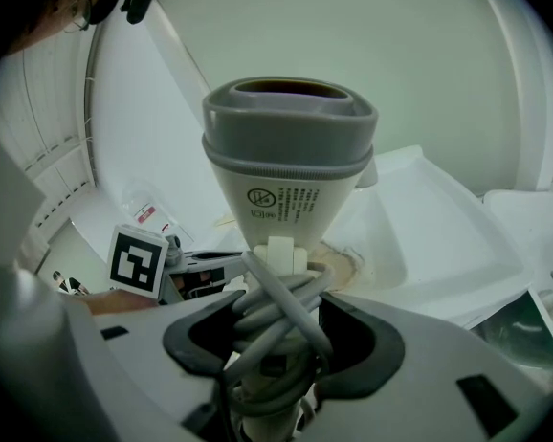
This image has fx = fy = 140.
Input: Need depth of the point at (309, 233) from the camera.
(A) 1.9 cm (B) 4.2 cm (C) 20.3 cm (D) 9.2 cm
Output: D
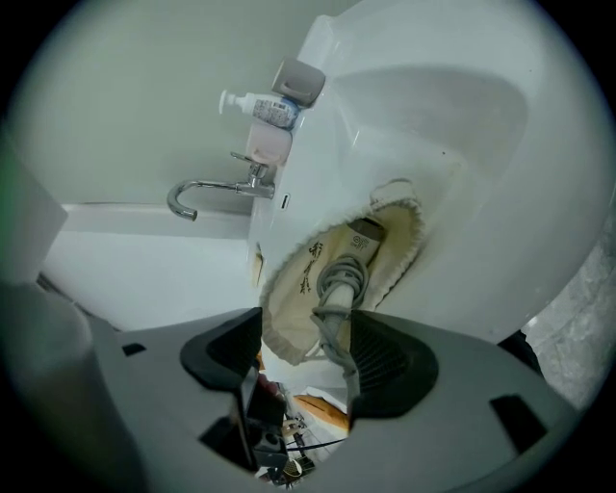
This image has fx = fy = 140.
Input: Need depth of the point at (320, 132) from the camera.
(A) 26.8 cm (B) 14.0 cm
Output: A
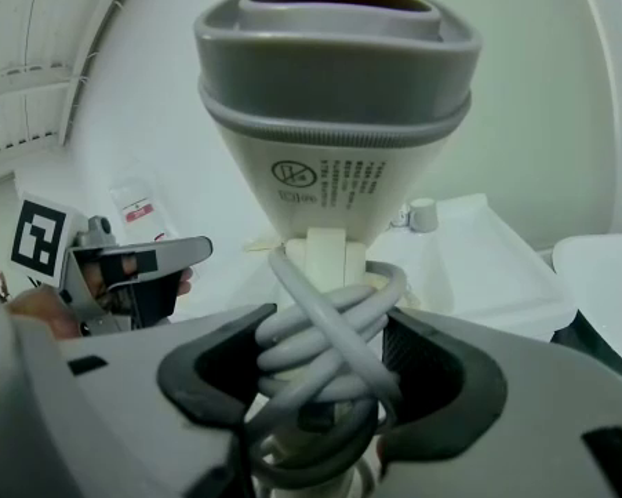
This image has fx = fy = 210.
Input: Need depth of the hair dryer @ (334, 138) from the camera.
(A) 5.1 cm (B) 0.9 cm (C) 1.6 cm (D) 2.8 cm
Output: A
